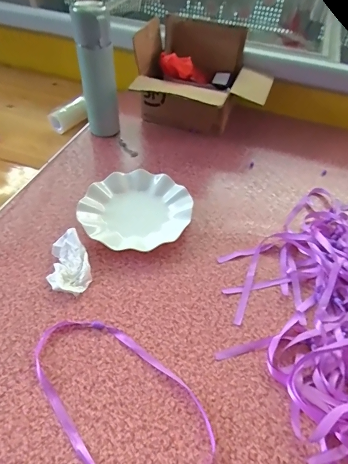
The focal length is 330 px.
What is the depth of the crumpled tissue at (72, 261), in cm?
48.4
